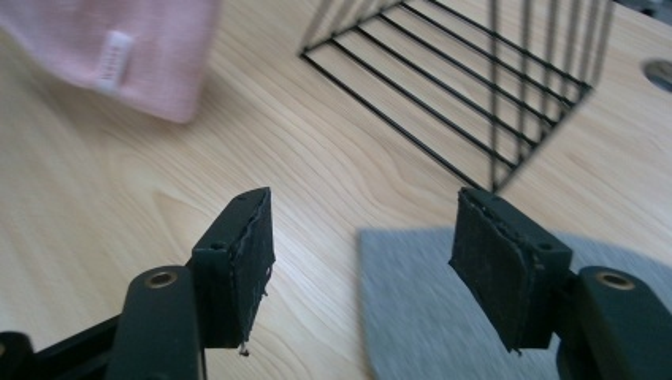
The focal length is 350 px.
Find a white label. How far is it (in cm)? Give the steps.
Pixel: (114, 54)
Edges: (103, 91), (122, 33)
Span in pixels = sqrt((122 - 103)**2 + (91 - 33)**2) = 61 px
Physical span ~ 3.7 cm
Depth = focal length * physical span / span in pixels = 350 * 3.7 / 61 = 21.2 cm
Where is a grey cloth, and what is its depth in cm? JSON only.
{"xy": [430, 334], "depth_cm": 17.5}
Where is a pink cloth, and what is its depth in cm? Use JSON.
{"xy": [64, 29], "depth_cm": 19.6}
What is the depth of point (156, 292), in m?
0.063
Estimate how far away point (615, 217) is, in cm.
22.5
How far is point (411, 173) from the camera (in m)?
0.234
